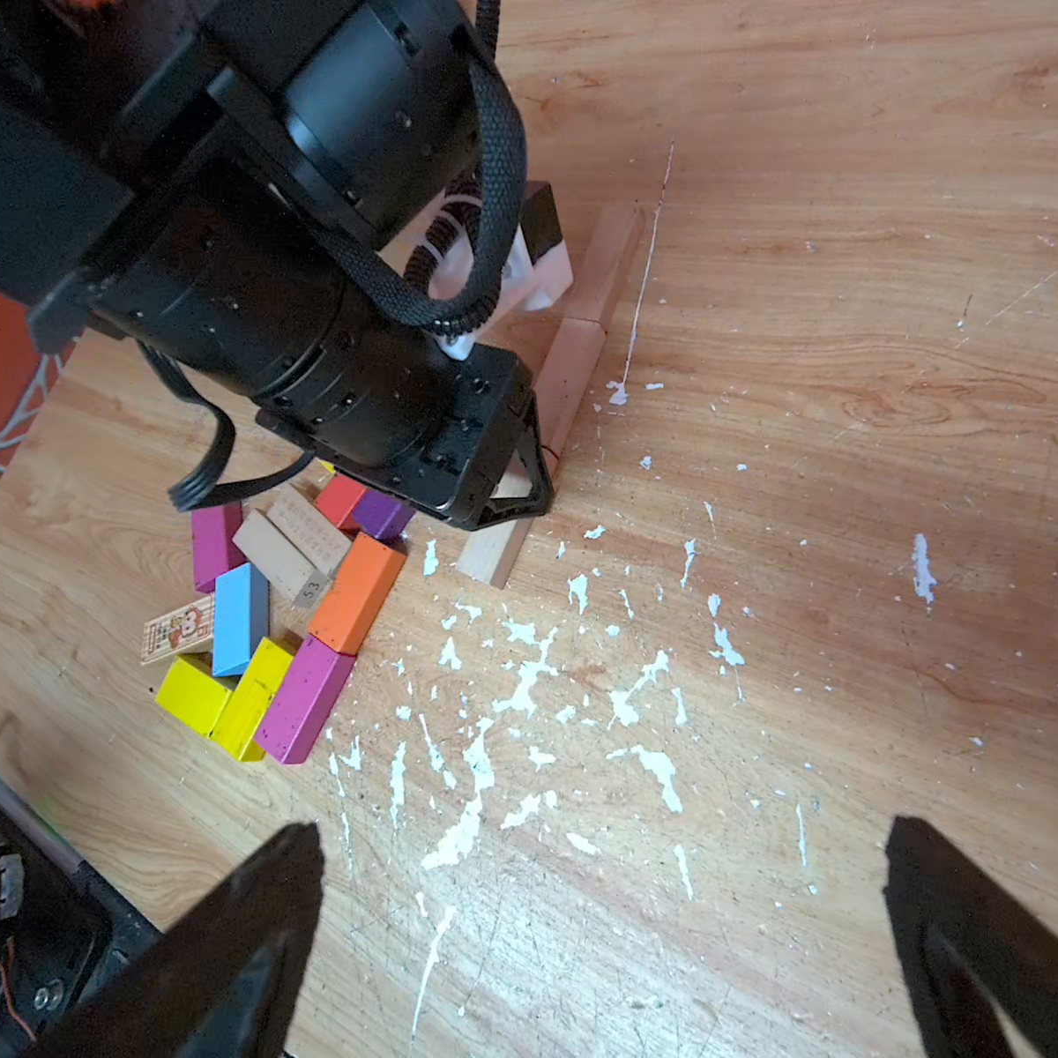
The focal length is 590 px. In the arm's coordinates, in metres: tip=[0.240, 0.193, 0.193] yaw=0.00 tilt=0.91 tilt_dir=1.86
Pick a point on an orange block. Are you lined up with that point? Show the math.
Orange block: at (359, 591)
Where the gripper would land, going straight down: (756, 809)
Offset right in the picture ≈ -0.211 m
Offset up in the picture ≈ 0.102 m
Picture right, in the arm's axes = (cos(yaw), sin(yaw)) = (cos(0.00), sin(0.00)) = (1.000, 0.000)
Picture up, in the arm's axes = (-sin(yaw), cos(yaw)) = (0.000, 1.000)
Move = offset right × picture right + offset up × picture up = -0.211 × (1.000, 0.000) + 0.102 × (0.000, 1.000) = (-0.211, 0.102) m
New position = tip + move = (0.240, 0.193) + (-0.211, 0.102) = (0.029, 0.295) m
Length of the move = √((-0.211)² + 0.102²) = 0.234 m
Lined up (within 0.02 m)? 0.234 ≥ 0.02, so no
